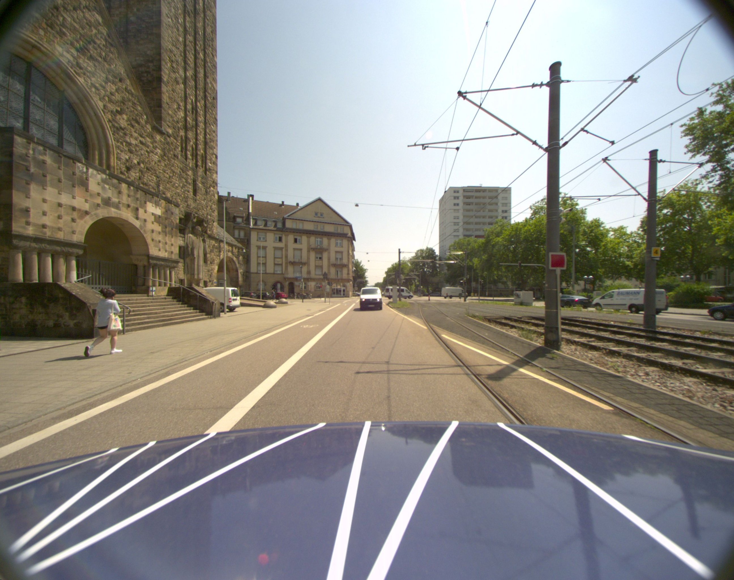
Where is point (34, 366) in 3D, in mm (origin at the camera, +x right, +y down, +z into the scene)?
(-7635, 1678, 5891)

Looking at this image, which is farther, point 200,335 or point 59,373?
point 200,335

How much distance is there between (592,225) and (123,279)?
7214 cm

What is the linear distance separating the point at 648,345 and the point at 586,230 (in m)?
58.4

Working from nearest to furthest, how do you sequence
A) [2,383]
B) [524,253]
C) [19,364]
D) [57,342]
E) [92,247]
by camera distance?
[2,383]
[19,364]
[57,342]
[92,247]
[524,253]

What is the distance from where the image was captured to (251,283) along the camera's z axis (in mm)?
56043

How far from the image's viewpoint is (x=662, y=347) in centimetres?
785

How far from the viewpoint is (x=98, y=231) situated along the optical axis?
13916 millimetres

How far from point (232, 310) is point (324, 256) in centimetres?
4394

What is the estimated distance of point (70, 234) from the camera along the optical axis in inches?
393

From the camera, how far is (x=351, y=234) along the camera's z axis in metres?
71.1

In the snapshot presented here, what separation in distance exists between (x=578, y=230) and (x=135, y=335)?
211ft

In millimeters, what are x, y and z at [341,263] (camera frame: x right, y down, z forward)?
(-6622, -7323, 63711)

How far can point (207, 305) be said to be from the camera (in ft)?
48.8

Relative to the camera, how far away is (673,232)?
47953 mm

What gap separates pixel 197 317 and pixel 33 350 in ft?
22.0

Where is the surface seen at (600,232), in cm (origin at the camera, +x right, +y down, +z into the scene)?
(4595, -1198, 5099)

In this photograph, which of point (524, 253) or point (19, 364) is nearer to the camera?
point (19, 364)

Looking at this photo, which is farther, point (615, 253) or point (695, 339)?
point (615, 253)

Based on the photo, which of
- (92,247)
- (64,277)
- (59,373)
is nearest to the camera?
(59,373)

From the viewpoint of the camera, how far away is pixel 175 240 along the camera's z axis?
15435 millimetres

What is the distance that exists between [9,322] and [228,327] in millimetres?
6381

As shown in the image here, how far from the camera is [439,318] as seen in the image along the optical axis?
46.7ft
